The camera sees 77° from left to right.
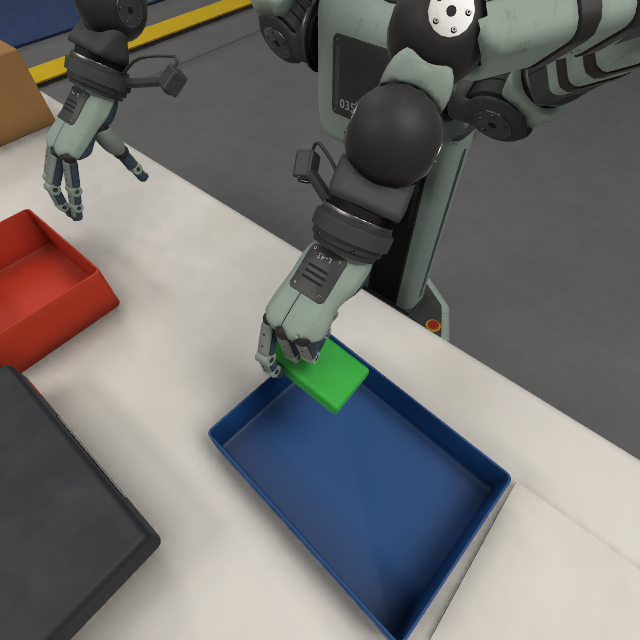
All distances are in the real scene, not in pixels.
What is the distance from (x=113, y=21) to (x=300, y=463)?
52.2 cm

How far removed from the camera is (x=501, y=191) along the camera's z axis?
81.29 inches

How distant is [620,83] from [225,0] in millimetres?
3300

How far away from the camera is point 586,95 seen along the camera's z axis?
8.702ft

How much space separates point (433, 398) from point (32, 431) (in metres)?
0.487

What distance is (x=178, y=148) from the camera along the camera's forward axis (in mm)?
2313

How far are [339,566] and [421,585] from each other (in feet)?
0.286

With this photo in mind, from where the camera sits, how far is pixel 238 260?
708 millimetres

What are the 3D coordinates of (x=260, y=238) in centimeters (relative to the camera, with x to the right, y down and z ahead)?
(-10.9, -14.9, 74.0)

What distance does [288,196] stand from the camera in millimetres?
2051

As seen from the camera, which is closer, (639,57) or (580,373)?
(639,57)

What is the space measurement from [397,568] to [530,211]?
197.4 centimetres

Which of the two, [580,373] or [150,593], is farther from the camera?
[580,373]

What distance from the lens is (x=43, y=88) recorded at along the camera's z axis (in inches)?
108.36

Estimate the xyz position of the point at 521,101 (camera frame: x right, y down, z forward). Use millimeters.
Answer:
(256, -277, 512)

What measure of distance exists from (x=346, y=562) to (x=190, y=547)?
173mm

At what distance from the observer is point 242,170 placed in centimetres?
218.4

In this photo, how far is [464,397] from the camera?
553 millimetres

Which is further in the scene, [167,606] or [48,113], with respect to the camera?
[48,113]

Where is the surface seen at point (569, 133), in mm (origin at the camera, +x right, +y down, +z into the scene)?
(1473, -1101, 2383)

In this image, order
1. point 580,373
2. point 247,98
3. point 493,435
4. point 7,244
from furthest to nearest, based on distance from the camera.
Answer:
1. point 247,98
2. point 580,373
3. point 7,244
4. point 493,435

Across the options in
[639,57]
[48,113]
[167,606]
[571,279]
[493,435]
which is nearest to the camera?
[639,57]

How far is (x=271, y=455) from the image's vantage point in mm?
504
